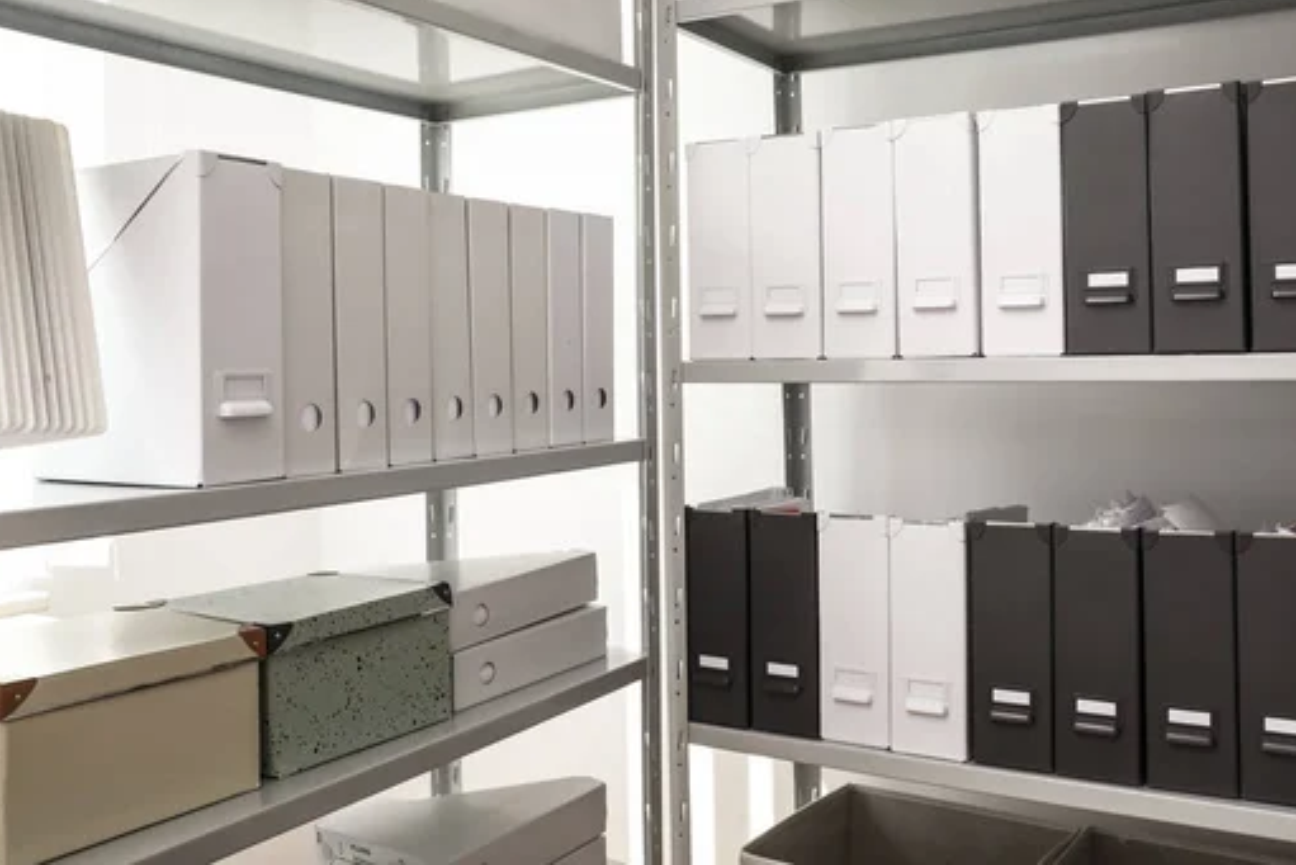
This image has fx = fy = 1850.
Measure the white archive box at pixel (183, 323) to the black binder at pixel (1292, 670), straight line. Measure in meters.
1.20
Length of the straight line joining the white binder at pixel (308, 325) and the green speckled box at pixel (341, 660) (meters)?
0.36
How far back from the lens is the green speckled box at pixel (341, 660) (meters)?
1.98
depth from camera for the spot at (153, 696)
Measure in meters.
1.79
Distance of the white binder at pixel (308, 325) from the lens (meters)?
1.93
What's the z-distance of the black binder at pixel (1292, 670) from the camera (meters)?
1.96
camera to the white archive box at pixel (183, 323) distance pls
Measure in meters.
1.82
